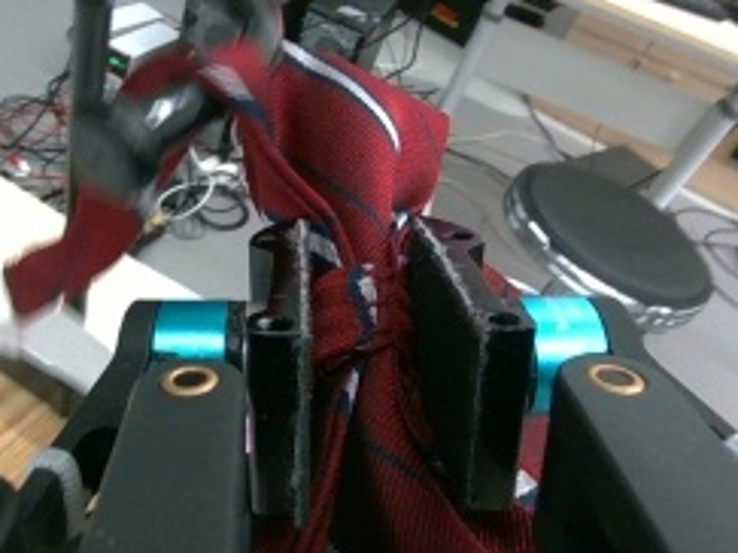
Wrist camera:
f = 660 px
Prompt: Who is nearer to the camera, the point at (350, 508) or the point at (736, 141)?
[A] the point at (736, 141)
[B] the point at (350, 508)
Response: [B] the point at (350, 508)

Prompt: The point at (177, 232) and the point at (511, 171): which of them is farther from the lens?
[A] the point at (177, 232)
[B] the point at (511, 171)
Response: [B] the point at (511, 171)

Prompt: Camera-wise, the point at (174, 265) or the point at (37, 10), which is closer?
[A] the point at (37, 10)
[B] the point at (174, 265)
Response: [B] the point at (174, 265)

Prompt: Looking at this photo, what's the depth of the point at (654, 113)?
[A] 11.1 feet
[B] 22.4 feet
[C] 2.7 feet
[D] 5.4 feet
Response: [D] 5.4 feet

